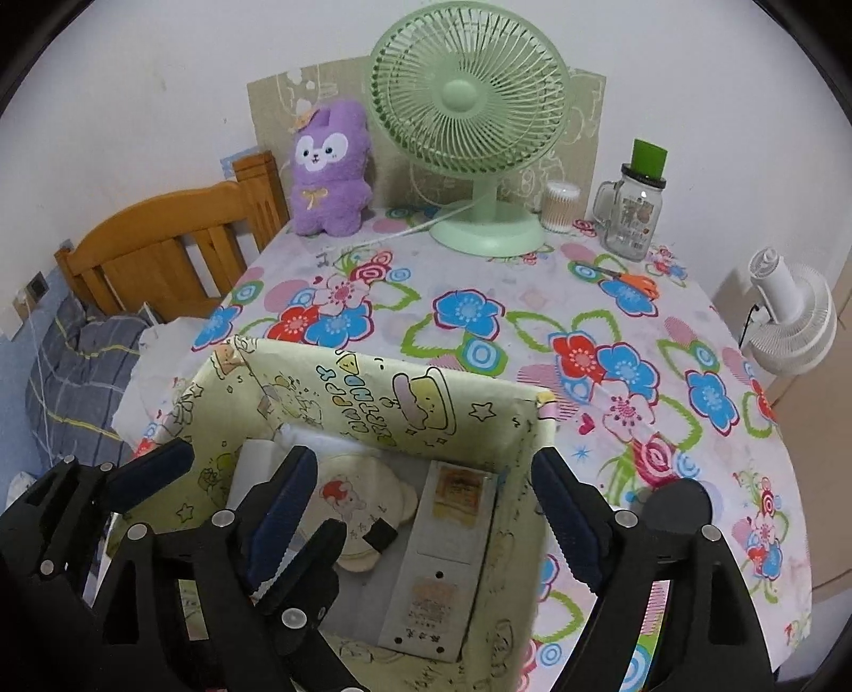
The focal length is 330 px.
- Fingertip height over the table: 10 cm
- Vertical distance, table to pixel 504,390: 9 cm
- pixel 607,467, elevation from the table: 0 cm
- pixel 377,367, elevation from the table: 9 cm
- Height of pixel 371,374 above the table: 9 cm
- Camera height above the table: 22 cm
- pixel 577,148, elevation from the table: 13 cm
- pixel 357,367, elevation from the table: 9 cm
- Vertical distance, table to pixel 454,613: 3 cm
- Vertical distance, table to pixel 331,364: 9 cm
